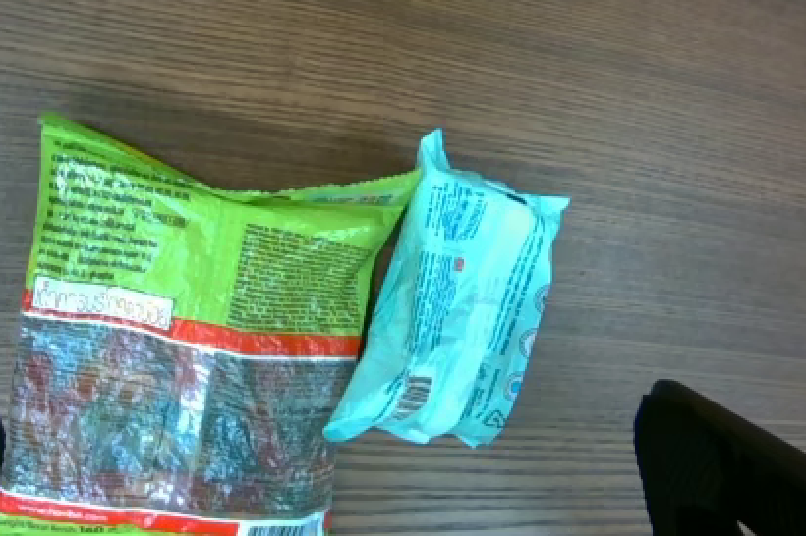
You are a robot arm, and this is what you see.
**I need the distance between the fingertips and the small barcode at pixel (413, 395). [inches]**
6.3 in

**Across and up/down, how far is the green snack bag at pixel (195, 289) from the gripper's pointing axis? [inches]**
left 1.8 in, down 2.4 in

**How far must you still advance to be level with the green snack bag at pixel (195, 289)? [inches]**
4.7 in

